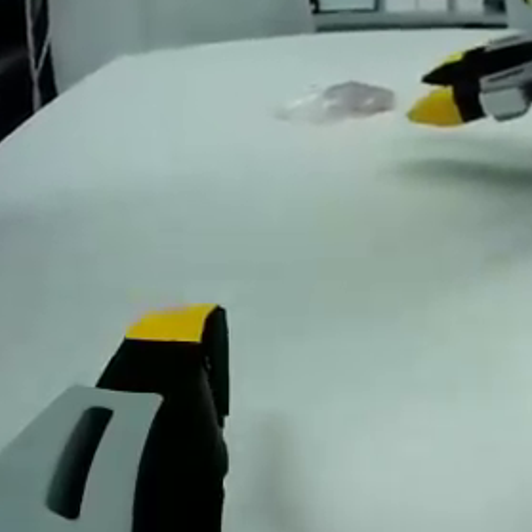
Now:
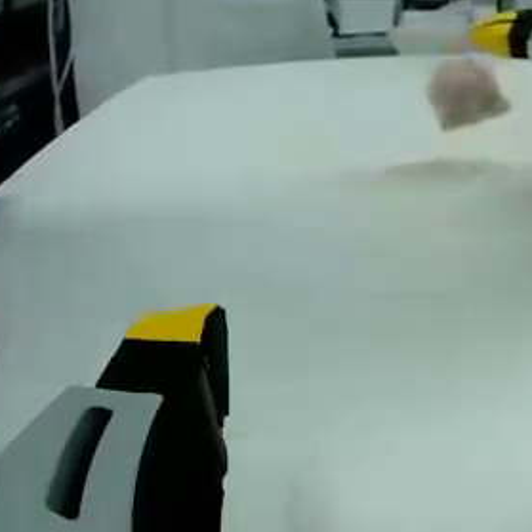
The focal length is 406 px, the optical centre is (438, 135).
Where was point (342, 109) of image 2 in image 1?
[322, 86]
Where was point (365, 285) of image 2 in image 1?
[348, 282]
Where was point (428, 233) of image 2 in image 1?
[415, 222]
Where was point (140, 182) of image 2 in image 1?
[109, 168]
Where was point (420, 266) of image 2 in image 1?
[408, 259]
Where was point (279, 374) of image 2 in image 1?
[256, 389]
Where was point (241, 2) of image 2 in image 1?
out of view
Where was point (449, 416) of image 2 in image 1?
[447, 435]
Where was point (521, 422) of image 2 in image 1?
[527, 439]
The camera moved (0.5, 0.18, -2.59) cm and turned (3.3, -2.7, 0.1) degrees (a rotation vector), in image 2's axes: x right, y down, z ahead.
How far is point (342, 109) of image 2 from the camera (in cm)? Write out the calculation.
Match in image 1: (322, 86)
Lens distortion: small
Without the rotation = (322, 86) rotated by (-3.3, 2.7, -0.1) degrees = (343, 110)
Parallax in x = 343 - 342 = 1 px, too small to triangulate
Depth ~ 62.2 cm
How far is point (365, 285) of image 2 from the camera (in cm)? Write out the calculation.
Match in image 1: (348, 282)
Lens distortion: too large to triangulate
Depth ~ 23.0 cm
